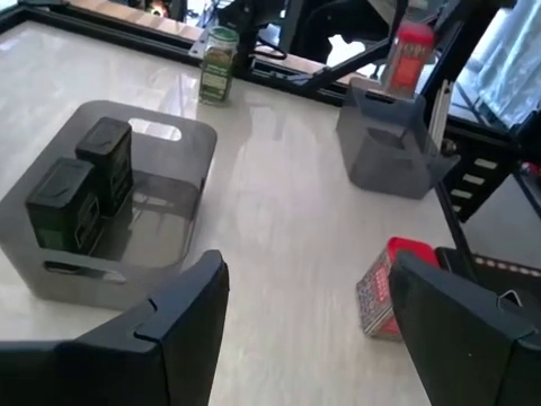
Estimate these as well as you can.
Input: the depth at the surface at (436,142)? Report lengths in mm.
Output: 617
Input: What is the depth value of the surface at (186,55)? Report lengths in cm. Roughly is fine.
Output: 66
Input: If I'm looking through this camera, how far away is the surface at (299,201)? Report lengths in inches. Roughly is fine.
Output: 19
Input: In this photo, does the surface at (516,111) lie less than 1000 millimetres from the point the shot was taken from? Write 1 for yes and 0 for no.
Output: 0
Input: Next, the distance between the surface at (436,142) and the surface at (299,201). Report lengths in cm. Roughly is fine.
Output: 30
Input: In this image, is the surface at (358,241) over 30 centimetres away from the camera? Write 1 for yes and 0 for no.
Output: 1
